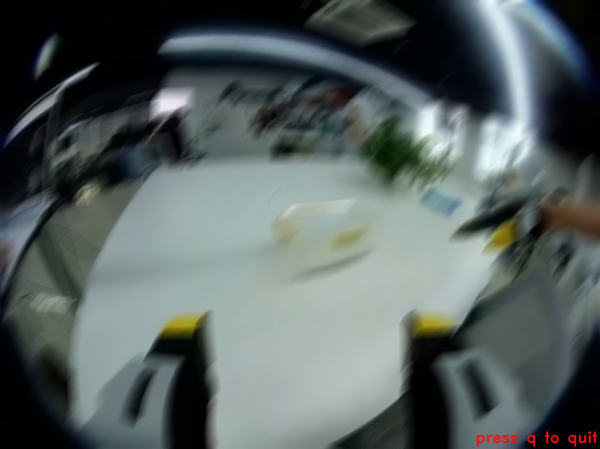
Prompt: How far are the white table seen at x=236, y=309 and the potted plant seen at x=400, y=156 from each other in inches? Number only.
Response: 30.9

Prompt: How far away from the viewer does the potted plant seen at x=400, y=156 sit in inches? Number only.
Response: 28.1

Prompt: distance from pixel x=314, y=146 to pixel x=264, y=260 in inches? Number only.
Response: 138.0

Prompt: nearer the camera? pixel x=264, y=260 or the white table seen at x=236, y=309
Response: white table seen at x=236, y=309

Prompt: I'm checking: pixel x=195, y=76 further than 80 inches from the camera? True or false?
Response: True

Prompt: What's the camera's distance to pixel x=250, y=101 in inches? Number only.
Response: 164.8

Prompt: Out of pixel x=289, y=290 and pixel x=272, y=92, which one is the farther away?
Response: pixel x=272, y=92

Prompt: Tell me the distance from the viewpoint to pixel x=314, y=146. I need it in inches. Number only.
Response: 137.5

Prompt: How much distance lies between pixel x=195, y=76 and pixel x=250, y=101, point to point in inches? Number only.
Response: 65.4

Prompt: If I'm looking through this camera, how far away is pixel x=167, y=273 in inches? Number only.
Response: 10.5

